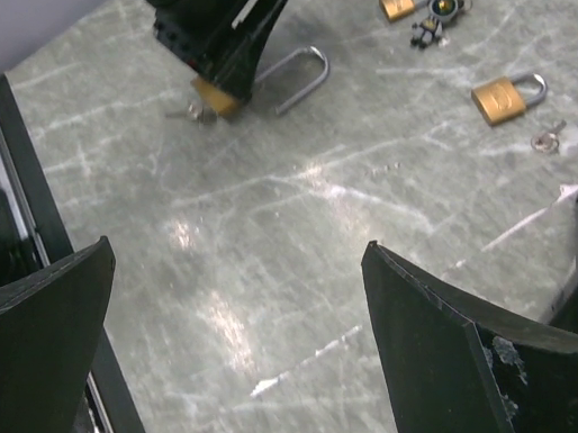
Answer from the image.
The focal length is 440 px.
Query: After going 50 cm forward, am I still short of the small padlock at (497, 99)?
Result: Nope
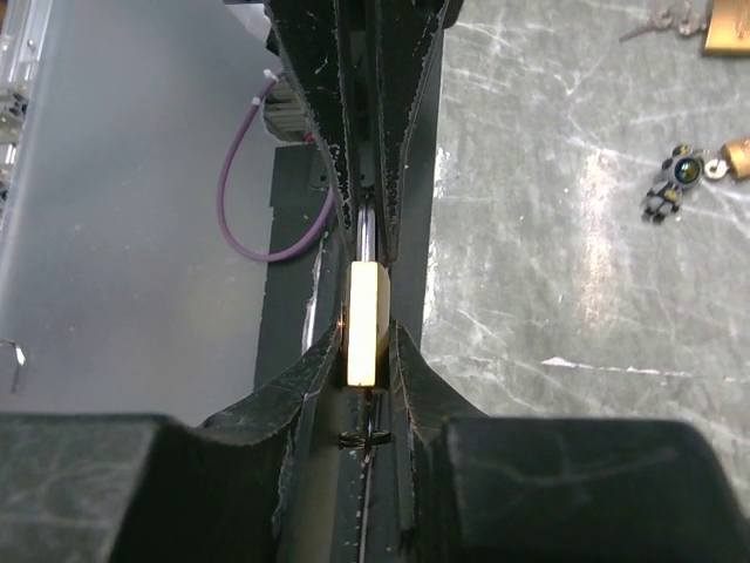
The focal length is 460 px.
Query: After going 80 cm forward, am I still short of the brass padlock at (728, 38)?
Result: Nope
